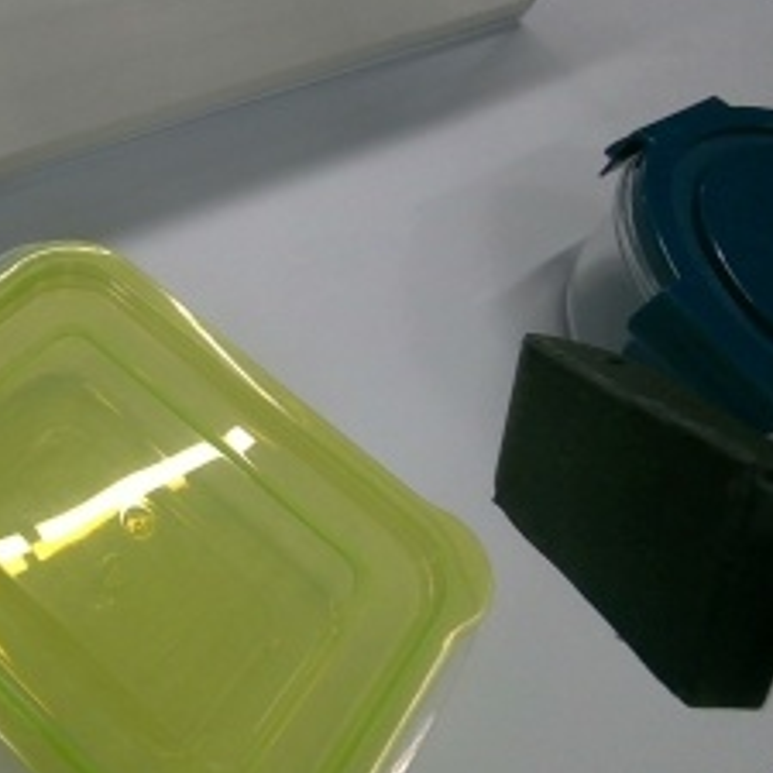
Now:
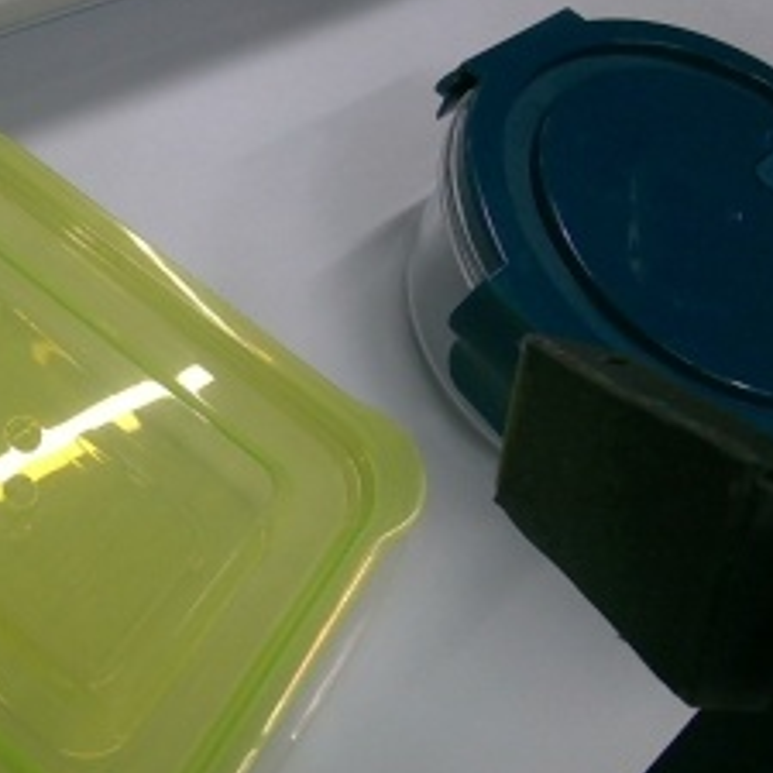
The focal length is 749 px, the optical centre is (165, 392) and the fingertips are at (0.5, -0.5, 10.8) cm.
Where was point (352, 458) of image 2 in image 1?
[425, 557]
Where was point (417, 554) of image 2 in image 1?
[483, 647]
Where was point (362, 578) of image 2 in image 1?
[437, 669]
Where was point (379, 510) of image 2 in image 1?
[450, 606]
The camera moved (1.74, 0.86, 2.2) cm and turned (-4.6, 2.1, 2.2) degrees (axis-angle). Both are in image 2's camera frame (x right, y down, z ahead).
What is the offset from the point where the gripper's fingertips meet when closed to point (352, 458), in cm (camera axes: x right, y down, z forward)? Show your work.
Match in image 1: (425, 557)
Lens distortion: small
Without the rotation = (425, 557) rotated by (4.6, -2.1, -2.2) degrees = (396, 484)
Parallax in x = 396 − 352 = 44 px
Pixels from centre = 396 − 165 = 231 px
Depth = (focal length × move right − pixels from centre × move ahead) ÷ parallax = (749 × 1.74 − 231 × 2.2) ÷ 44 = (1303.26 − 508.2) ÷ 44 = 795.06 ÷ 44 = 18.1 cm
Right of the camera = (x − centre x) × depth ÷ focal length = (352 − 165) × 18.1 ÷ 749 = 4.5 cm
Down from the camera = (y − centre y) × depth ÷ focal length = (458 − 392) × 18.1 ÷ 749 = 1.6 cm
From the fingertips = (right, down, depth) − fingertips = (4.5, 1.6, 18.1) − (0.5, -0.5, 10.8) = (4.0, 2.1, 7.3) cm
Between the fingers? no
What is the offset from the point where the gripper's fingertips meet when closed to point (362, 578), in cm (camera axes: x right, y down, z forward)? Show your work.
Match in image 1: (437, 669)
Lens distortion: small
Without the rotation = (437, 669) rotated by (4.6, -2.1, -2.2) degrees = (409, 590)
Parallax in x = 409 − 362 = 47 px
Pixels from centre = 409 − 165 = 244 px
Depth = (focal length × move right − pixels from centre × move ahead) ÷ parallax = (749 × 1.74 − 244 × 2.2) ÷ 47 = (1303.26 − 536.8) ÷ 47 = 766.46 ÷ 47 = 16.3 cm
Right of the camera = (x − centre x) × depth ÷ focal length = (362 − 165) × 16.3 ÷ 749 = 4.3 cm
Down from the camera = (y − centre y) × depth ÷ focal length = (578 − 392) × 16.3 ÷ 749 = 4.0 cm
From the fingertips = (right, down, depth) − fingertips = (4.3, 4.0, 16.3) − (0.5, -0.5, 10.8) = (3.8, 4.5, 5.5) cm
Between the fingers? no
